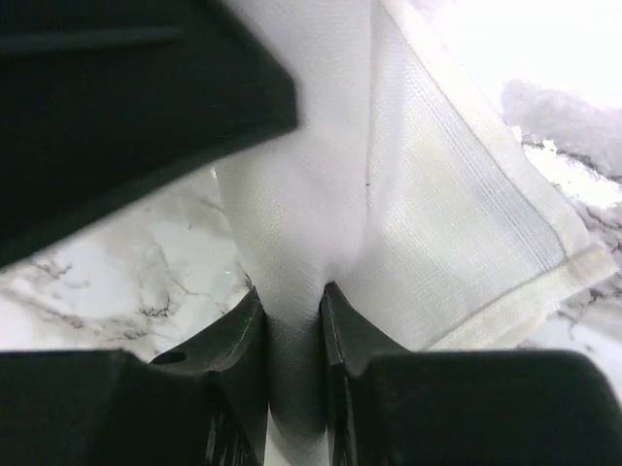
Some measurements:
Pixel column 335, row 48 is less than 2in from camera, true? No
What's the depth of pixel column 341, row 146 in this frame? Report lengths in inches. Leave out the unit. 5.0
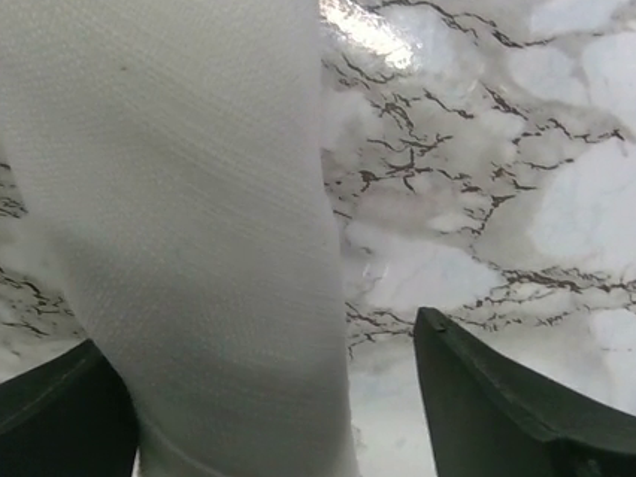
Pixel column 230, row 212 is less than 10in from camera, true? Yes
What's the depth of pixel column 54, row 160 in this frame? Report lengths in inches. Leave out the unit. 3.8
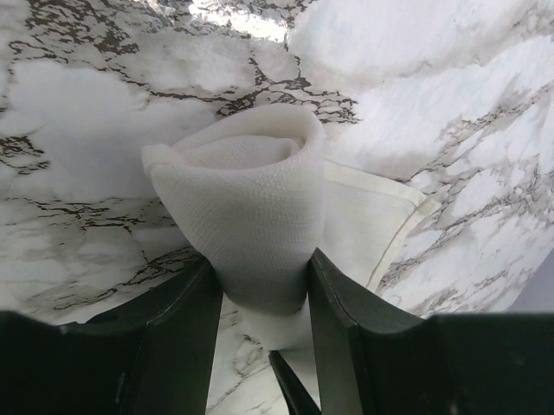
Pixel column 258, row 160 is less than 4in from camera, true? No
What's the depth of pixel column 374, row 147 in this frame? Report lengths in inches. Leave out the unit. 6.8
